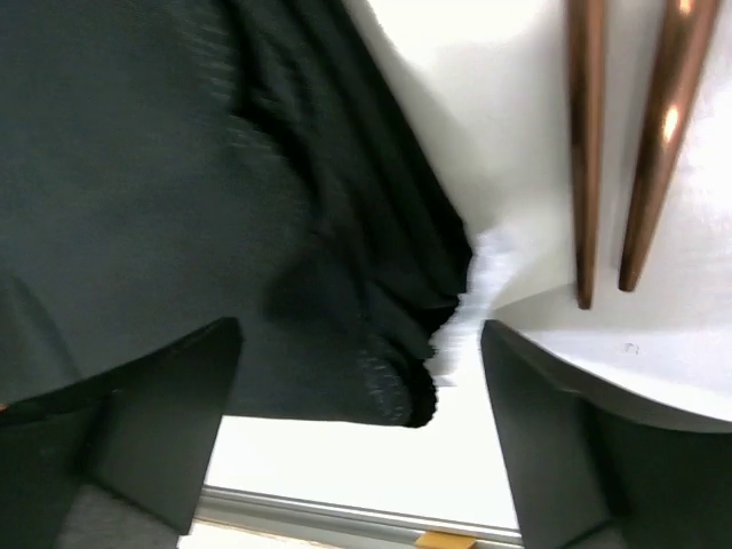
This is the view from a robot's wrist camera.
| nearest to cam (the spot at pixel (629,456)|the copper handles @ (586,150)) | spot at pixel (629,456) |
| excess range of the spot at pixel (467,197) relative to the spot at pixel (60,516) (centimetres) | 5.8 |
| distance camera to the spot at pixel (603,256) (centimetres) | 12.2 |
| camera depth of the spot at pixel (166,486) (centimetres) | 9.9 |
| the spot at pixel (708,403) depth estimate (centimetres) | 13.7 |
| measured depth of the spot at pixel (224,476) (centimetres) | 32.5 |
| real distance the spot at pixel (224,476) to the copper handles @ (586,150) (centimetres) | 32.5 |
